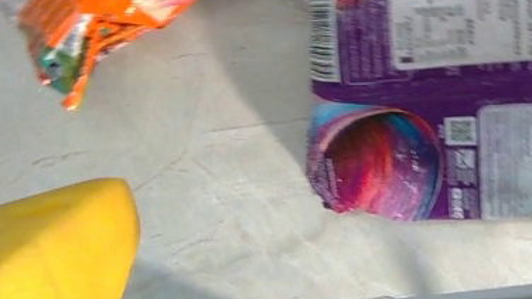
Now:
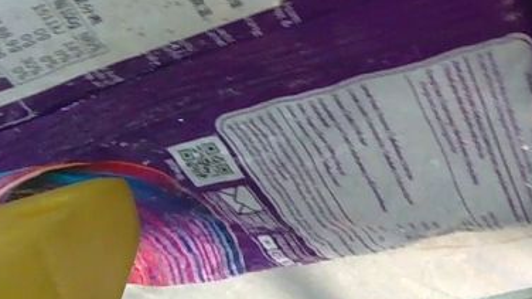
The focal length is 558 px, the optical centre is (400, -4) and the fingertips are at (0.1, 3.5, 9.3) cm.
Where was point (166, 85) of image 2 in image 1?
[475, 83]
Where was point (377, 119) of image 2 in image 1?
out of view
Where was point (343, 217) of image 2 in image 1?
[513, 183]
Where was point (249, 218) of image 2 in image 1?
[460, 172]
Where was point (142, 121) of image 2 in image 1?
[449, 98]
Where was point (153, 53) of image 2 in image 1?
[482, 65]
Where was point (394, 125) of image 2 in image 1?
out of view
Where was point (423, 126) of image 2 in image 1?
out of view
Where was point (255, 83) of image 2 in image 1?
[512, 93]
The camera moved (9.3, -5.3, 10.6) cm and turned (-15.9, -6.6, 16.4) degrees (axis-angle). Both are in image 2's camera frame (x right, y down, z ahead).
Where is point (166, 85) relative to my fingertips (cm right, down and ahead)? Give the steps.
Same point in image 1: (475, 83)
Lens distortion: small
Corrected for the turn = (475, 83) rotated by (15.9, 6.6, -16.4) degrees = (541, -106)
Shift in x = 541 - 166 = 375 px
Pixels from centre = 541 - 400 = 141 px
Depth = (focal length * move right - pixels from centre * move ahead) / shift = (558 * 9.3 - 141 * 10.6) / 375 = (5189.4 - 1494.6) / 375 = 3694.8 / 375 = 9.9 cm
Right of the camera = (x - centre x) * depth / focal length = (166 - 400) * 9.9 / 558 = -4.2 cm
Down from the camera = (y - centre y) * depth / focal length = (85 - (-4)) * 9.9 / 558 = 1.6 cm
Offset = (right, down, depth) - fingertips = (-4.2, 1.6, 9.9) - (0.1, 3.5, 9.3) = (-4.3, -1.9, 0.6) cm
Between the fingers? maybe
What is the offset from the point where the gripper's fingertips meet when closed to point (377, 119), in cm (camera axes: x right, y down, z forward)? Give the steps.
Same point in image 1: out of view, so can't triangulate
Estimated depth ≈ 10.1 cm
Right of the camera = (x - centre x) * depth / focal length = (377 - 400) * 10.1 / 558 = -0.4 cm
Down from the camera = (y - centre y) * depth / focal length = (119 - (-4)) * 10.1 / 558 = 2.2 cm
Offset = (right, down, depth) - fingertips = (-0.4, 2.2, 10.1) - (0.1, 3.5, 9.3) = (-0.5, -1.3, 0.8) cm
Between the fingers? maybe
